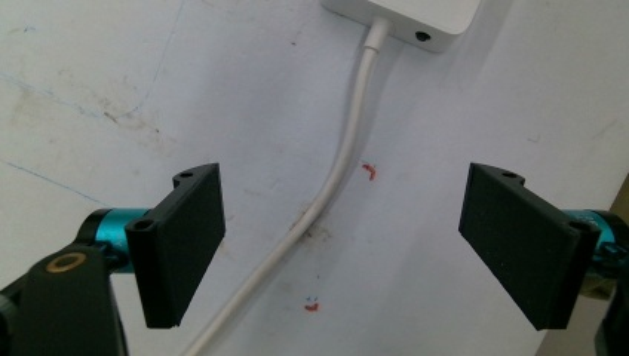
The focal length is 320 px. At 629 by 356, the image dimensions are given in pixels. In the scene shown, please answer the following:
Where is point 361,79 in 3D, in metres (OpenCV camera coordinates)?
(0.028, -0.059, 0.193)

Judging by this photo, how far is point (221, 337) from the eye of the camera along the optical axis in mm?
219

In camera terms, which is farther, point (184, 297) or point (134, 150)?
point (134, 150)

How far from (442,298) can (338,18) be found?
19.1 cm

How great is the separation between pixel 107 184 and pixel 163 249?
0.182 meters

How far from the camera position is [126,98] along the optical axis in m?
0.211

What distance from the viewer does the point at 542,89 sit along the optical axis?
0.197 meters

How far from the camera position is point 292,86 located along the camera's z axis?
0.205 metres

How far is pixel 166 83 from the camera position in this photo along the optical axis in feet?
0.687

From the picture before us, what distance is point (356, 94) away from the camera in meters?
0.196

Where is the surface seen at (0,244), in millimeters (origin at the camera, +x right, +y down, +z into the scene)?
(-218, 46, 223)

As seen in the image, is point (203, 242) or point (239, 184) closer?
point (203, 242)

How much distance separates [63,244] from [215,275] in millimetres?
109

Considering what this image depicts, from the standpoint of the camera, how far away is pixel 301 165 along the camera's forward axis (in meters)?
0.208

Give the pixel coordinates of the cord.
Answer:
[334, 178]

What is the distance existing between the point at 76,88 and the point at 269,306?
194 mm

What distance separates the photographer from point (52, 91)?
213mm

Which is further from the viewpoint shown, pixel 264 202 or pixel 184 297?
pixel 264 202
